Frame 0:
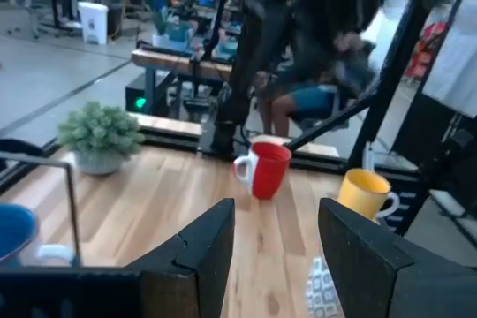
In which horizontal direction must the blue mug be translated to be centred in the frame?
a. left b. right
b.
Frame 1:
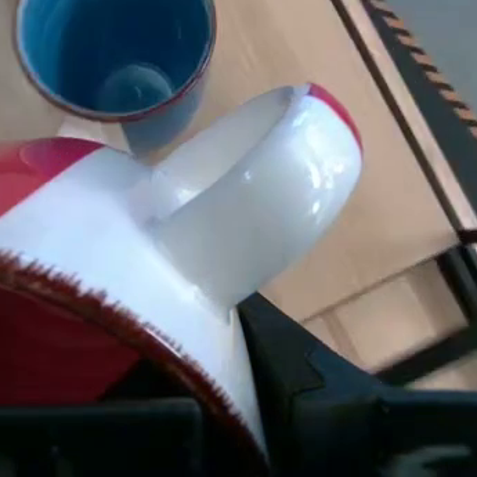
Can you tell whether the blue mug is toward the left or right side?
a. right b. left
b.
